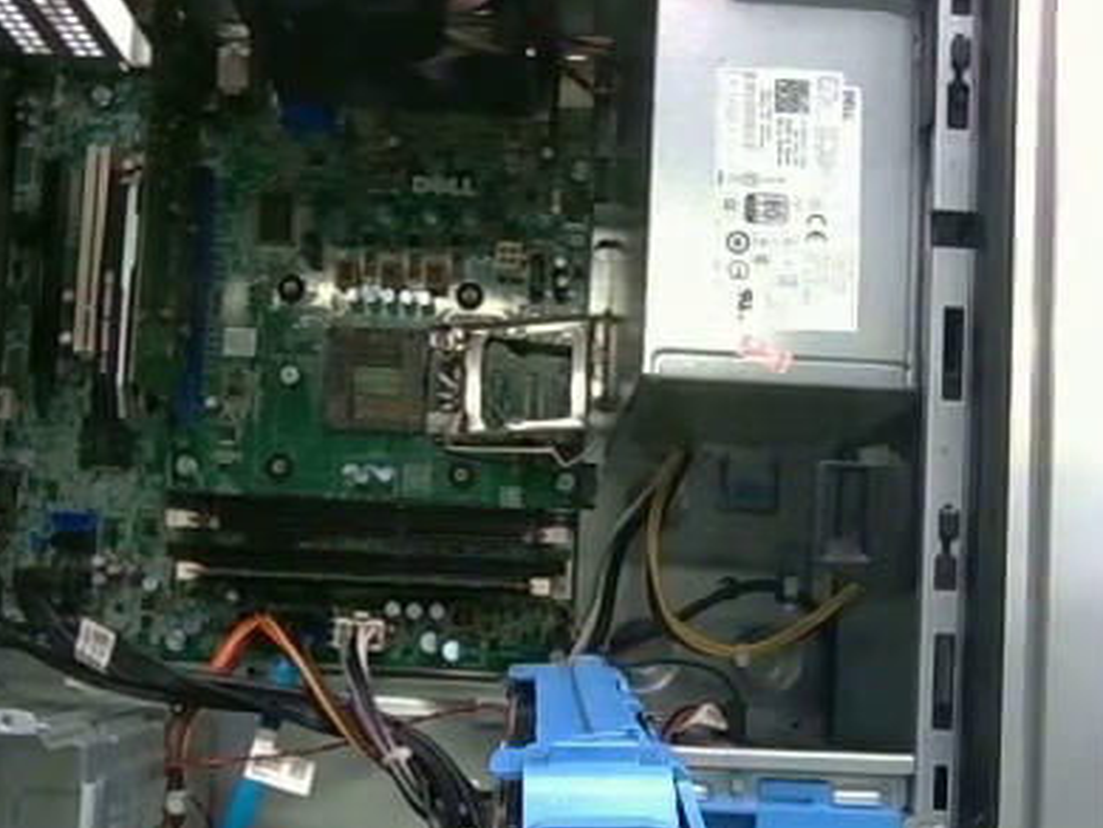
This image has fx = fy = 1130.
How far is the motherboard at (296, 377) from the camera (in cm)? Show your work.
Real span: about 24.4 cm
Opposite edges: (5, 355), (594, 400)
Span in the image = sqrt((594 - 5)^2 + (400 - 355)^2) = 591 px
Depth = focal length * real span / span in the image = 1130 * 24.4 / 591 = 46.7 cm
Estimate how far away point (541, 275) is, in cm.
46.0
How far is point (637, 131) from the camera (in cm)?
36.7
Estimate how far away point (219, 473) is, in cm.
46.1
